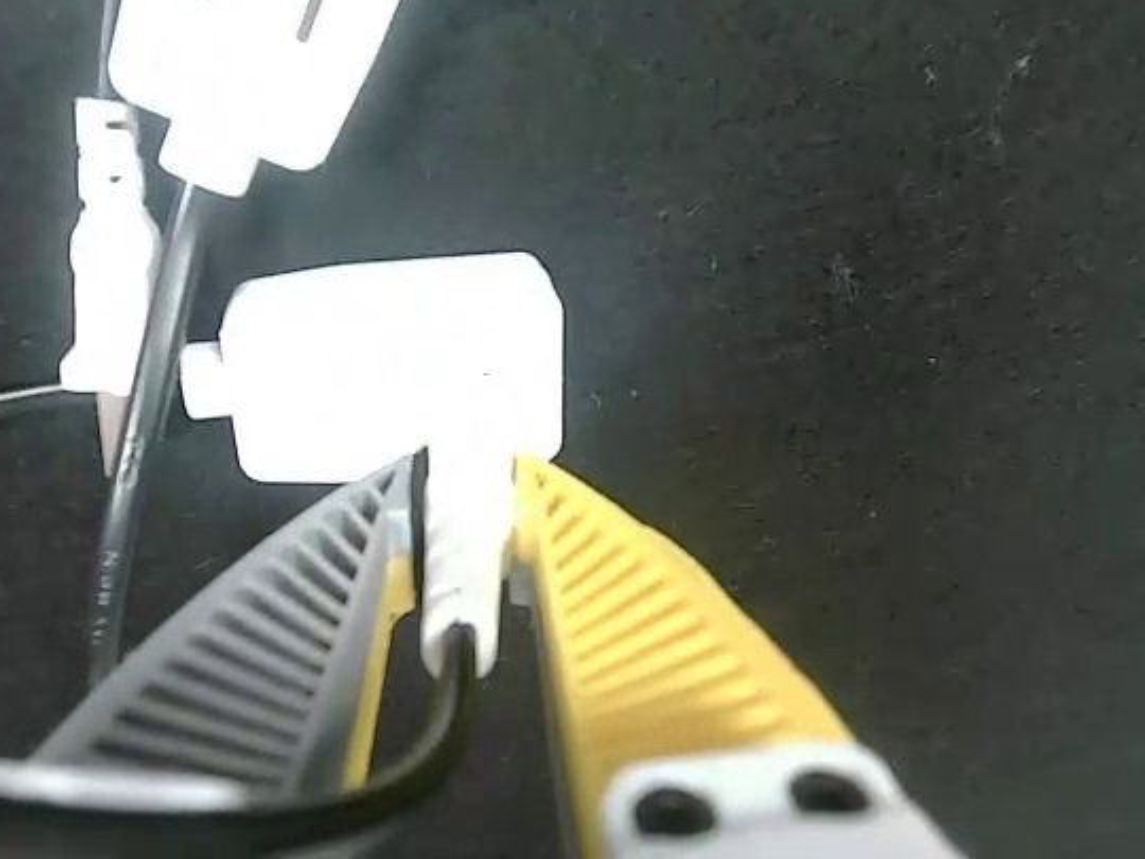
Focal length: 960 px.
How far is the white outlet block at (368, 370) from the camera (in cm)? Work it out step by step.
True size ~ 5.6 cm
Opposite edges: (183, 391), (563, 348)
Size in the image = sqrt((563 - 183)**2 + (391 - 348)**2) = 382 px
Depth = focal length * true size / size in the image = 960 * 5.6 / 382 = 14.1 cm
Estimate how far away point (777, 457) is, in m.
0.178
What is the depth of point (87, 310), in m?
0.136
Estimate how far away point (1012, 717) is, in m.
0.214
